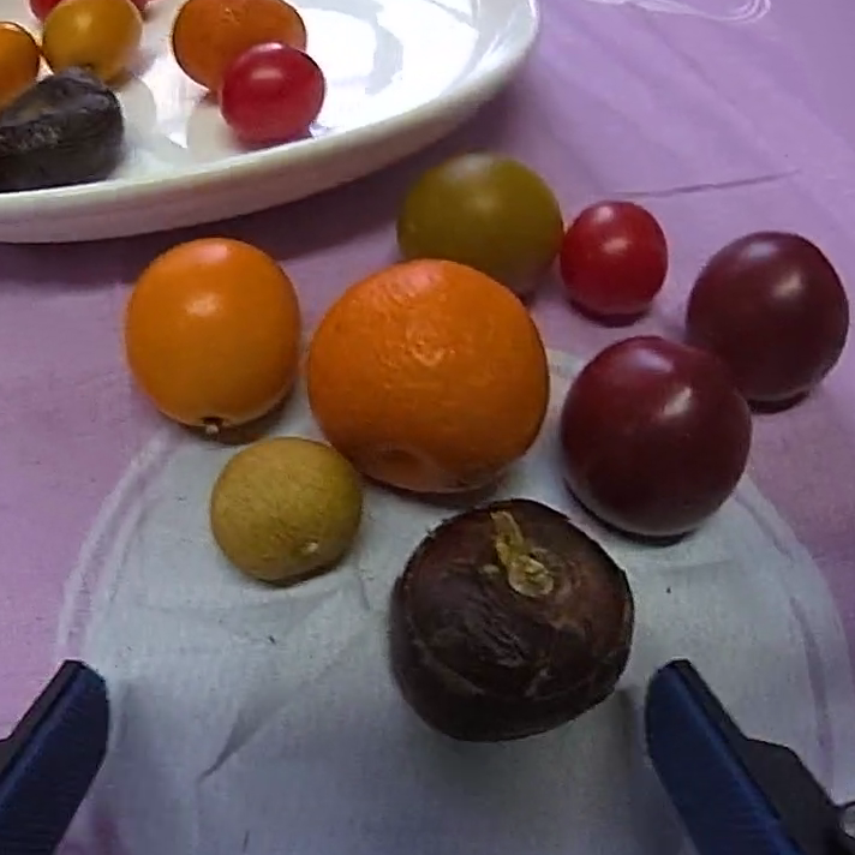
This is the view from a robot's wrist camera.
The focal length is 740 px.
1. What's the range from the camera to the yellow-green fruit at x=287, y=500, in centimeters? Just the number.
12.4
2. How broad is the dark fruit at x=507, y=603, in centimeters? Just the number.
4.2
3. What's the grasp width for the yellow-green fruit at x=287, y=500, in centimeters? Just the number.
2.6
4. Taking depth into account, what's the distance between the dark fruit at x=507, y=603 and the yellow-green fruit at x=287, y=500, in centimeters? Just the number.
4.0
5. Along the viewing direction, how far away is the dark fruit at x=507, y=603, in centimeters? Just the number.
11.4
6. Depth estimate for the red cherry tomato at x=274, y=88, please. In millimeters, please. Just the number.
184
